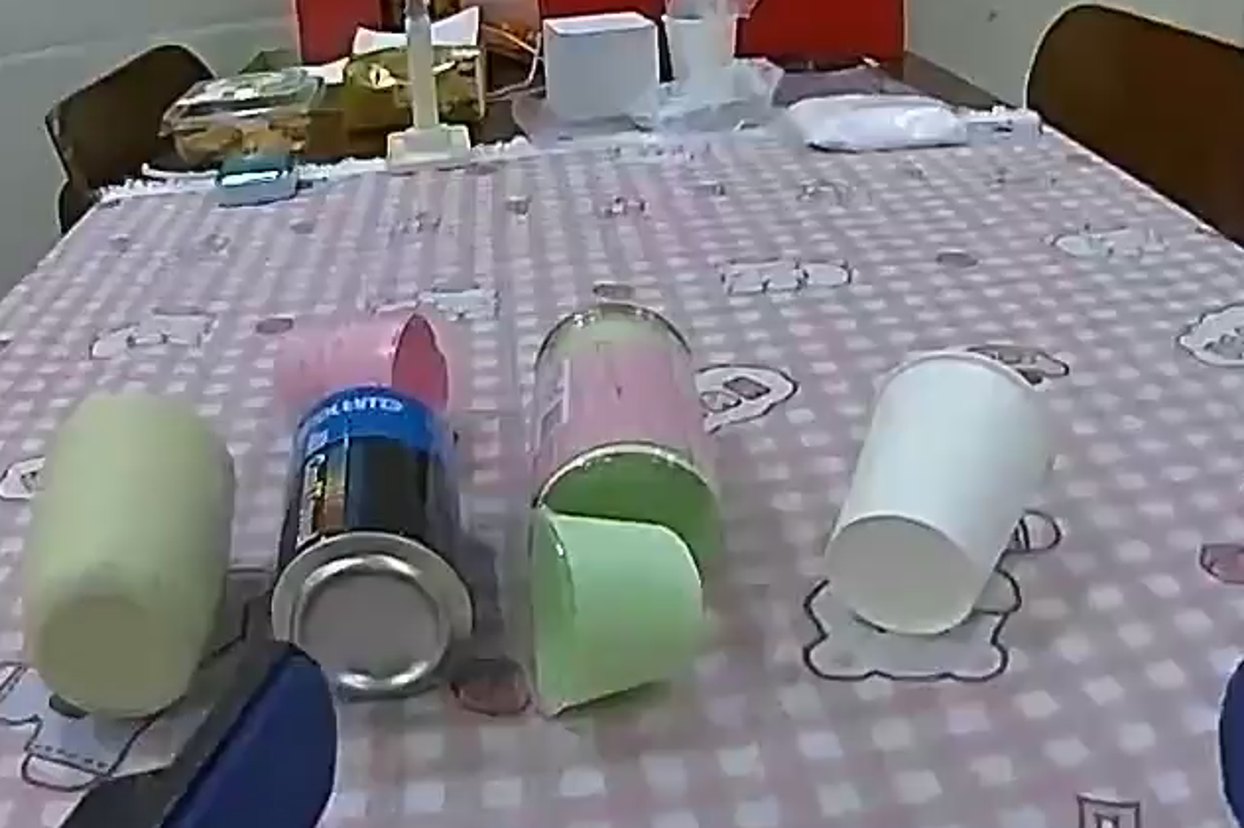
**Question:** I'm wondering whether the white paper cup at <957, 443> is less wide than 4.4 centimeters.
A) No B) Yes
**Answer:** A)

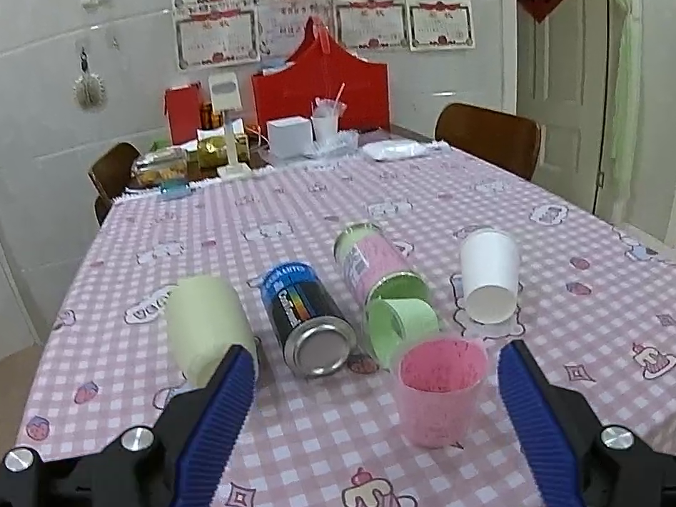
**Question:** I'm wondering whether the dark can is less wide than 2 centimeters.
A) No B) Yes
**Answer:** A)

